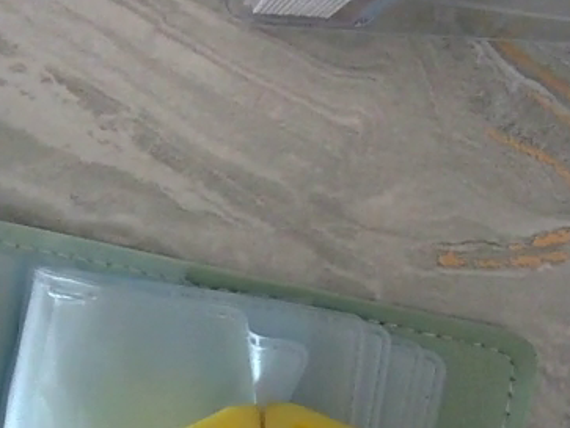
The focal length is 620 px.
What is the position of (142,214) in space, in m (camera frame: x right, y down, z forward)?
(-0.024, 0.000, 0.101)

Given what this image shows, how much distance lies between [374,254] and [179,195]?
1.33 inches

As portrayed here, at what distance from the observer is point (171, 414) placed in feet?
0.318

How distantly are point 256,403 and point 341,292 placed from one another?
0.023 metres

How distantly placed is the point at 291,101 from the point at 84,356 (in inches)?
2.09

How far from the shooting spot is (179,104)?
0.101m

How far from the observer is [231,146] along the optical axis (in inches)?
3.99

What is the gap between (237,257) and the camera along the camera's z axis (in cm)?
10.2

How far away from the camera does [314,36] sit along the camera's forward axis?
0.102m

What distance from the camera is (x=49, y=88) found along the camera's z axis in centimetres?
10.0

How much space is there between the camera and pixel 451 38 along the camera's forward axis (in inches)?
4.03

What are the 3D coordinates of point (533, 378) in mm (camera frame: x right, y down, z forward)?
(41, 27, 103)

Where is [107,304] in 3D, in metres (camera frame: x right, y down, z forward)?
(-0.028, 0.015, 0.097)

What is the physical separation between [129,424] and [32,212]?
38 mm

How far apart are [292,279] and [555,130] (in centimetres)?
5.0

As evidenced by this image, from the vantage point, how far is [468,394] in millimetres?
103

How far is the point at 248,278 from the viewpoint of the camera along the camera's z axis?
10.2 centimetres
